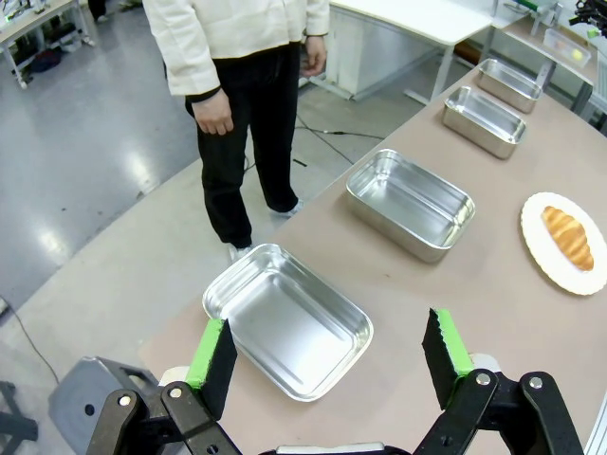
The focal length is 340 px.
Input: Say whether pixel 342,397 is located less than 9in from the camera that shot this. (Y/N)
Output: N
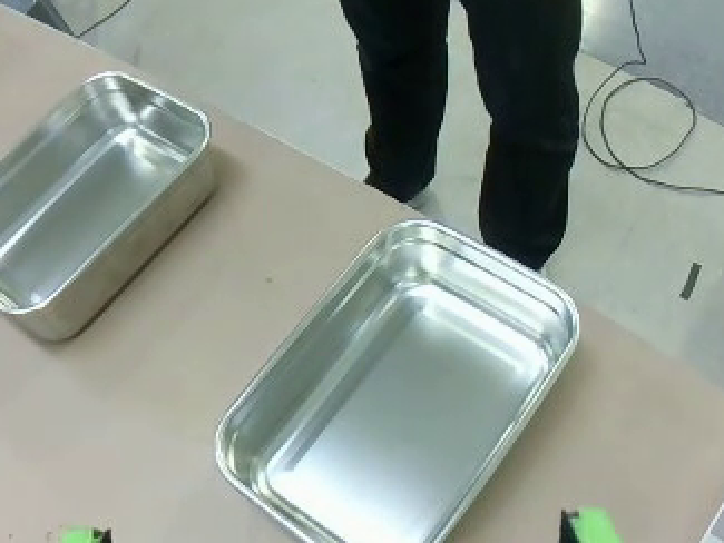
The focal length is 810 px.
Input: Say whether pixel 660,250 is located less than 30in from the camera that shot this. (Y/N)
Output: N
